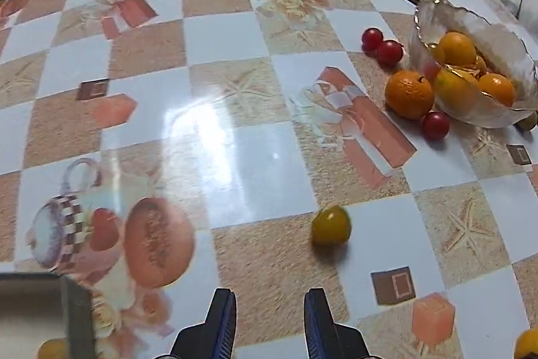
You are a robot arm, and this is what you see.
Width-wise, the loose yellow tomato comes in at 21 mm.
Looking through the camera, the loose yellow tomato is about 179 mm away.
